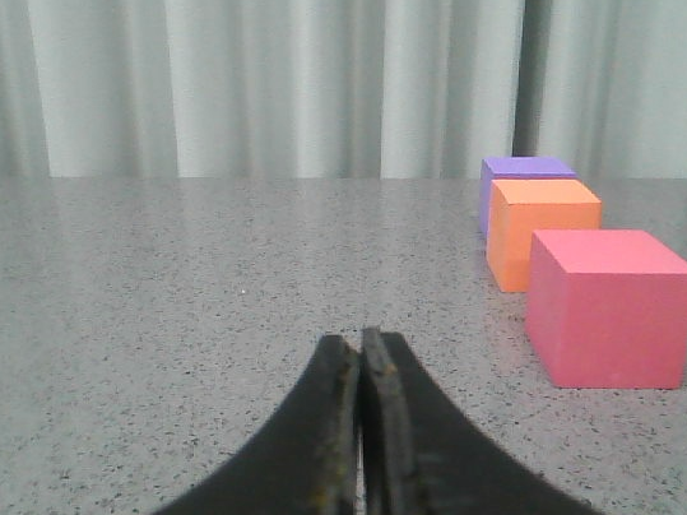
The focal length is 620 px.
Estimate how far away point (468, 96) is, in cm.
70.2
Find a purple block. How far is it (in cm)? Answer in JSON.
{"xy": [493, 166], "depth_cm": 50.1}
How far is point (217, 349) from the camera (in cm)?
34.0
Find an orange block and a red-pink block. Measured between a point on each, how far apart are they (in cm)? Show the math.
Orange block: at (528, 204), depth ≈ 39.1 cm
Red-pink block: at (613, 293), depth ≈ 28.8 cm
Gap in the image plane ≈ 4.7 cm
Depth gap = 39.1 − 28.8 = 10.3 cm
Total distance = √(gap in the image plane² + depth gap²) = √(4.7² + 10.3²) = 11.3 cm
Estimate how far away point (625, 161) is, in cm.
73.1
